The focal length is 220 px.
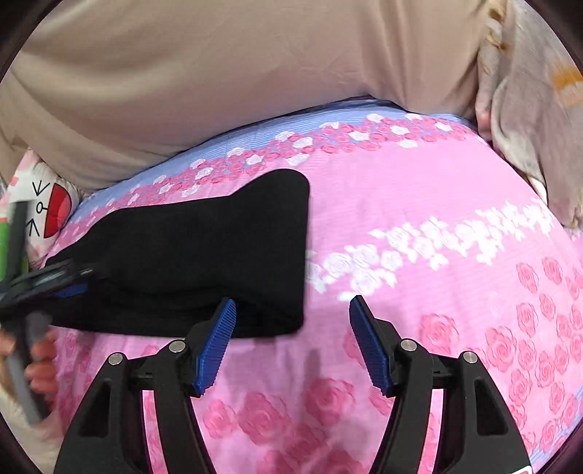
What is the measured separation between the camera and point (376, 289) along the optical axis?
169mm

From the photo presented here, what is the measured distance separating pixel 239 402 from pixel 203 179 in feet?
1.108

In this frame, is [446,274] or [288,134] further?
[288,134]

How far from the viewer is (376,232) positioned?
0.206 meters

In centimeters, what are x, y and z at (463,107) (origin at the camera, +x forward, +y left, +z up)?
(32.4, -38.2, 31.1)

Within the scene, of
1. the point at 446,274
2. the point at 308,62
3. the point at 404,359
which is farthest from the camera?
the point at 308,62

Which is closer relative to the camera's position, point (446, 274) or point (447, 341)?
point (447, 341)

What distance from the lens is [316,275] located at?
7.47 inches

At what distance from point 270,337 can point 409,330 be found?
10.3 cm

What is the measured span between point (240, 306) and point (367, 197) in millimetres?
175

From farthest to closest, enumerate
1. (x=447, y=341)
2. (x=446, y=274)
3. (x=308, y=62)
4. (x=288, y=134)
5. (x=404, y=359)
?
(x=288, y=134)
(x=308, y=62)
(x=446, y=274)
(x=447, y=341)
(x=404, y=359)

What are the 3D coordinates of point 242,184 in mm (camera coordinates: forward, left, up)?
(310, 71, 87)

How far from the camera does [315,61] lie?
11.56 inches

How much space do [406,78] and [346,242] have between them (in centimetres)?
37.5

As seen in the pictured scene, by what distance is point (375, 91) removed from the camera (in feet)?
1.193

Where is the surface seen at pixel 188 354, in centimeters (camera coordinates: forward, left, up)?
(7.2, 3.9, -4.1)

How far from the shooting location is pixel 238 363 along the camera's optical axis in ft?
0.496

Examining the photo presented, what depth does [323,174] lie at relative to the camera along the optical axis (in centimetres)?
28.5

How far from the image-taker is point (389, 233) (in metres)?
0.202

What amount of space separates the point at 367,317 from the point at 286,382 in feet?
0.275

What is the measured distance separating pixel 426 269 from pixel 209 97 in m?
0.418

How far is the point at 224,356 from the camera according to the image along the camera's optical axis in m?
0.157

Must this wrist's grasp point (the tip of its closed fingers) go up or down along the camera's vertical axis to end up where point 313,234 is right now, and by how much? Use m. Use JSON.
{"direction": "up", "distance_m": 0.048}

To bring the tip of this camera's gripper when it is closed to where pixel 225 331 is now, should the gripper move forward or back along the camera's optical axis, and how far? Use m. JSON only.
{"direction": "back", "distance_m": 0.030}

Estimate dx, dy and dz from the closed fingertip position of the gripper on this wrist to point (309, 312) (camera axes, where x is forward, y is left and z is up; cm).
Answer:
(4.0, -1.2, -1.5)

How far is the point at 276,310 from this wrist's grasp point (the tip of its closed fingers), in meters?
0.036

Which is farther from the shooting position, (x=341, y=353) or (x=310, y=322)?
(x=310, y=322)
